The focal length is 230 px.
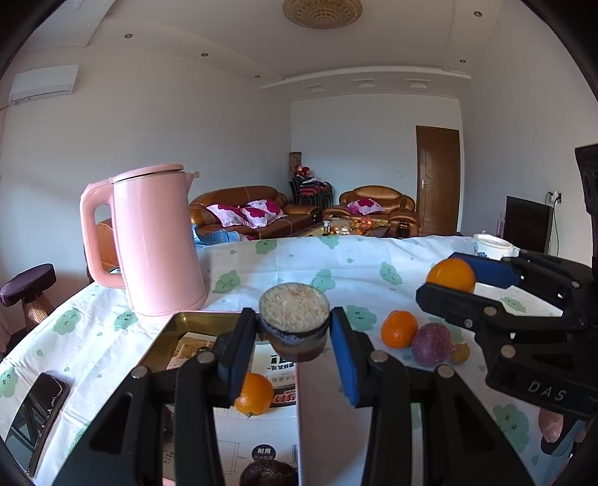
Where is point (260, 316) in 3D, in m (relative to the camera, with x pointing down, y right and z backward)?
(0.029, -0.016, -0.108)

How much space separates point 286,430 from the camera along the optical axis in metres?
0.150

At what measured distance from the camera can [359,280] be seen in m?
0.414

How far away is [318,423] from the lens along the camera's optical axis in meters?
0.158

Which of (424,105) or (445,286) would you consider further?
(424,105)

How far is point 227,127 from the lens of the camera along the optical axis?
293.6 centimetres

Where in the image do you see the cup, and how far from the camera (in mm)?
(294, 322), 105 mm

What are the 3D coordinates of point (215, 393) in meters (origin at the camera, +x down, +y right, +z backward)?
(0.046, -0.026, -0.064)

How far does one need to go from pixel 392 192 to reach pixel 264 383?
399.3 centimetres

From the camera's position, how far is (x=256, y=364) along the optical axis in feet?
0.753

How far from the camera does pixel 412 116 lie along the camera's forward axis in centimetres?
327.1

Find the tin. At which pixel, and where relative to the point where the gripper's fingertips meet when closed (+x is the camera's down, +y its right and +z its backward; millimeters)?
(165, 337), offset (55, -140, -82)

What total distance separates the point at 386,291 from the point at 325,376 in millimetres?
213

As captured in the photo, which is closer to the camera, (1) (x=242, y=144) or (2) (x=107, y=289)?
(2) (x=107, y=289)

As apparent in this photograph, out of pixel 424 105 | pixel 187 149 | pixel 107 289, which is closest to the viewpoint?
pixel 107 289

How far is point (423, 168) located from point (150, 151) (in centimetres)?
432.8

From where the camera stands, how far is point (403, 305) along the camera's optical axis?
327 mm

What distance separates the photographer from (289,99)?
13.233 feet

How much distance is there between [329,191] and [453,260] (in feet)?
14.320
